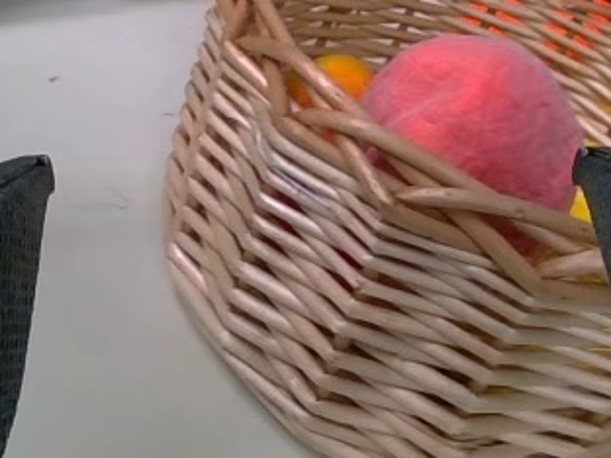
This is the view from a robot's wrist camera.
Tell me how far into the scene the surface at (261,159) sits, measured from the camera. Measure in millimetres. 207mm
Depth of the surface at (392,69) from the viewer? Measure in millimetres. 212mm
camera to the surface at (290,453) distance pls
Measure in millimetres. 215mm
which one closer to camera, the surface at (559,310) or the surface at (226,251)? The surface at (559,310)
The surface at (486,104) is how far from the camera? Measure in millimetres. 206mm
Please tell me the depth of the surface at (459,4) as seen from the camera. Measure in millimetres. 337mm
